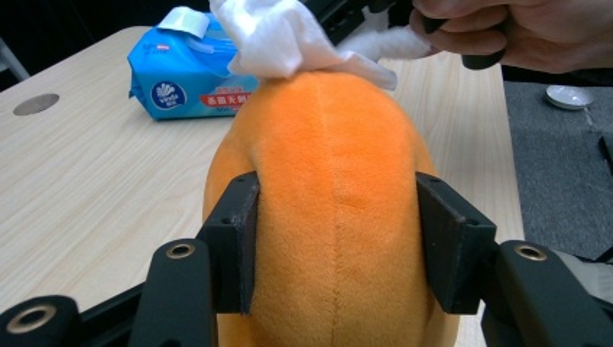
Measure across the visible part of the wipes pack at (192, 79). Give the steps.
Real size: about 10.6 cm
Edge pixels: (150, 30), (222, 114)
Size in the image = sqrt((222 - 150)^2 + (114 - 30)^2) = 111 px
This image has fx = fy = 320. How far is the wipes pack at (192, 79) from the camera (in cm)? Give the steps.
Distance from the camera = focal length * real size / size in the image = 320 * 10.6 / 111 = 30.6 cm
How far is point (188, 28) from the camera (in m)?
0.305
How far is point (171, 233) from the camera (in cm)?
22.3
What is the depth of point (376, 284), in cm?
7.7
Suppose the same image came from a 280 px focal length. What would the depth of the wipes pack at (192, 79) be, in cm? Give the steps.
Distance from the camera = focal length * real size / size in the image = 280 * 10.6 / 111 = 26.7 cm
